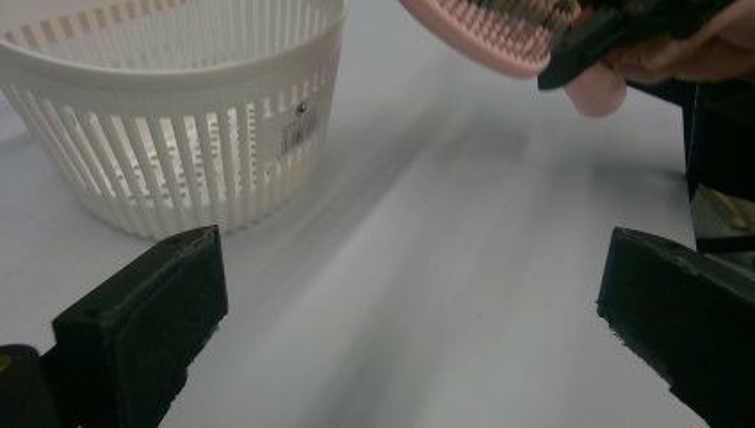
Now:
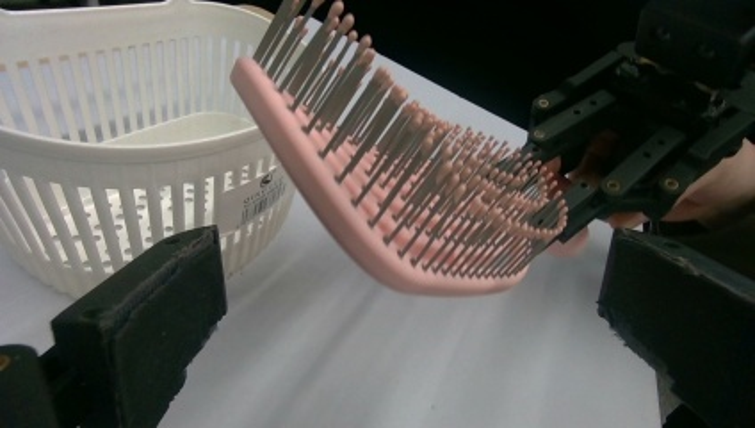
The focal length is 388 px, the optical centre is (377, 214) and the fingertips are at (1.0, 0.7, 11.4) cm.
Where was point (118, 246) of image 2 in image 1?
[174, 176]
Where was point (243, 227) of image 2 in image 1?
[283, 158]
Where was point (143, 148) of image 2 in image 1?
[187, 73]
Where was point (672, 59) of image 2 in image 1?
out of view
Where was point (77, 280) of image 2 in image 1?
[142, 218]
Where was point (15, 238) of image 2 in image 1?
[83, 177]
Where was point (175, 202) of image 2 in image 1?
[221, 130]
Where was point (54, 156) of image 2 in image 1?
[111, 86]
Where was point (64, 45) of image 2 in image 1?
out of view
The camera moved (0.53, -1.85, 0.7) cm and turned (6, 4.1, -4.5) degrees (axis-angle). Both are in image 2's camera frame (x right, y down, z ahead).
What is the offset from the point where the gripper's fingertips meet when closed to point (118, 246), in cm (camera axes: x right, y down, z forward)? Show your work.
Match in image 1: (174, 176)
Lens distortion: small
With the camera's turn undone = (174, 176) rotated by (-6, -4.1, 4.5) degrees = (141, 199)
Shift in y = 199 − 246 = -47 px
Pixels from centre = 199 − 214 = -15 px
Depth = (focal length × move down − pixels from centre × move ahead) / shift = (388 × (-1.85) − (-15) × 0.7) / (-47) = (-717.8 − (-10.5)) / (-47) = -707.3 / (-47) = 15.0 cm
Right of the camera = (x − centre x) × depth / focal length = (118 − 377) × 15.0 / 388 = -10.0 cm
Down from the camera = (y − centre y) × depth / focal length = (246 − 214) × 15.0 / 388 = 1.2 cm
From the fingertips = (right, down, depth) − fingertips = (-10.0, 1.2, 15.0) − (1.0, 0.7, 11.4) = (-11.0, 0.5, 3.6) cm
Would closing now pinch that exact spot? no
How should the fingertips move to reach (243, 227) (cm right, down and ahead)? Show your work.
Match in image 1: (283, 158)
Lens distortion: small
With the camera's turn undone = (283, 158) rotated by (-6, -4.1, 4.5) degrees = (257, 190)
Shift in y = 190 − 227 = -37 px
Pixels from centre = 190 − 214 = -24 px
Depth = (focal length × move down − pixels from centre × move ahead) / shift = (388 × (-1.85) − (-24) × 0.7) / (-37) = (-717.8 − (-16.8)) / (-37) = -701 / (-37) = 18.9 cm
Right of the camera = (x − centre x) × depth / focal length = (243 − 377) × 18.9 / 388 = -6.5 cm
Down from the camera = (y − centre y) × depth / focal length = (227 − 214) × 18.9 / 388 = 0.6 cm
From the fingertips = (right, down, depth) − fingertips = (-6.5, 0.6, 18.9) − (1.0, 0.7, 11.4) = (-7.5, -0.1, 7.5) cm
Would closing now pinch that exact spot? no
